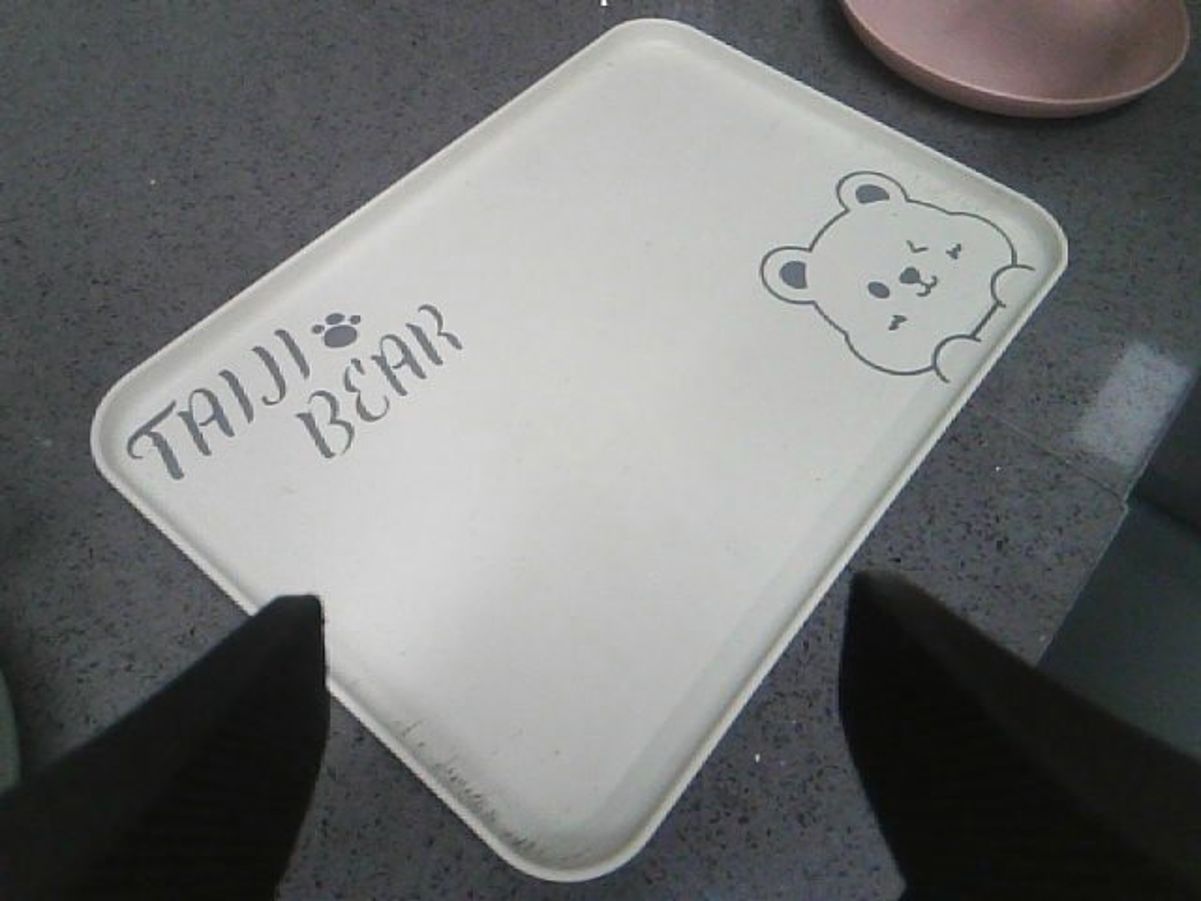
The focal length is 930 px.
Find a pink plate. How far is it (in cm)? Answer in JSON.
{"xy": [1016, 57], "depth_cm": 52.4}
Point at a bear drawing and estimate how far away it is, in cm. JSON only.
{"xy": [903, 273], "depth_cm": 43.4}
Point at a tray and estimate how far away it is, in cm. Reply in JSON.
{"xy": [582, 408], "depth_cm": 38.8}
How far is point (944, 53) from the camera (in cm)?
52.2
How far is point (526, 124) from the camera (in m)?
0.481
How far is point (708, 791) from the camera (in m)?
0.309
